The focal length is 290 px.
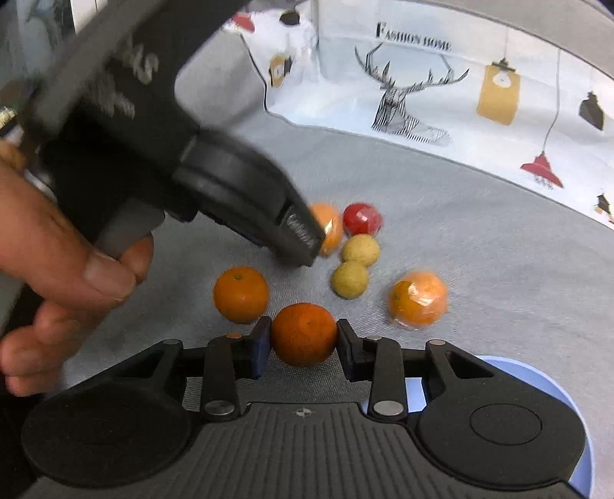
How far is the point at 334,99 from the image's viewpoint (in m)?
0.434

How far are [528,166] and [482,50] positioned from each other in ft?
0.655

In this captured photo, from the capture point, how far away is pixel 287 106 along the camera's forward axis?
0.420 metres

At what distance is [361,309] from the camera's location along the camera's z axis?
200 millimetres

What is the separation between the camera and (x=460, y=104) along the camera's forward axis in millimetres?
343

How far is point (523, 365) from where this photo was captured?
132 mm

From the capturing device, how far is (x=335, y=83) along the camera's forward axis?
44.3 centimetres

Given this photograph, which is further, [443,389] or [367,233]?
[367,233]

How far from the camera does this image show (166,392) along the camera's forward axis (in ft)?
0.204

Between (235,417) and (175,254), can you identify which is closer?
(235,417)

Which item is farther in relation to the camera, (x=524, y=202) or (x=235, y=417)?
(x=524, y=202)

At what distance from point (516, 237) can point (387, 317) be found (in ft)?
0.571

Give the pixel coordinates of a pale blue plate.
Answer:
(537, 384)

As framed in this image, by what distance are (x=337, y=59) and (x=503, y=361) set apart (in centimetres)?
50.7

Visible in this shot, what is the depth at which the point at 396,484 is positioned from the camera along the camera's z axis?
0.117ft

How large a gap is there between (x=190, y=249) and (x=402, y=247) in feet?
0.596

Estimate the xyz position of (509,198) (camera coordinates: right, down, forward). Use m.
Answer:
(0.243, -0.071, 0.274)

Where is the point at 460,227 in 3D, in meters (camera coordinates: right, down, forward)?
(0.149, -0.030, 0.247)
